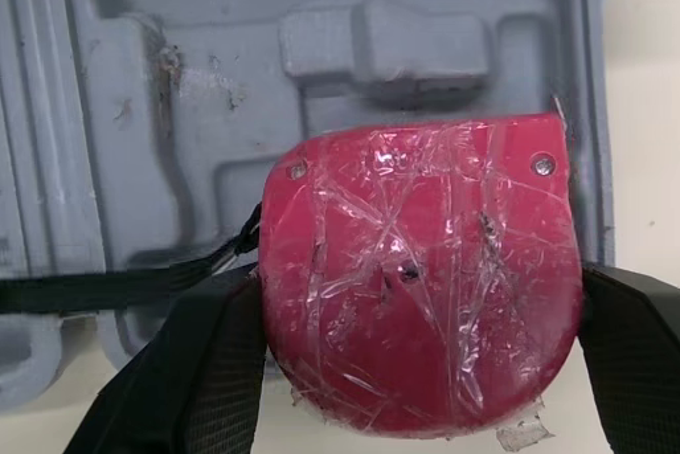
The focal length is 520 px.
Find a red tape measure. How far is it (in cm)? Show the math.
Position in the image: (413, 293)
Edge pixels: (262, 292), (582, 269)
Size in pixels = √((582 − 262)² + (292 − 269)²) = 321 px
Physical size ≈ 5.5 cm
Depth = focal length × physical size / size in pixels = 520 × 5.5 / 321 = 8.9 cm
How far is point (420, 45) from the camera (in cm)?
11.5
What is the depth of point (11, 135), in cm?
11.0
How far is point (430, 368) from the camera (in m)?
0.085
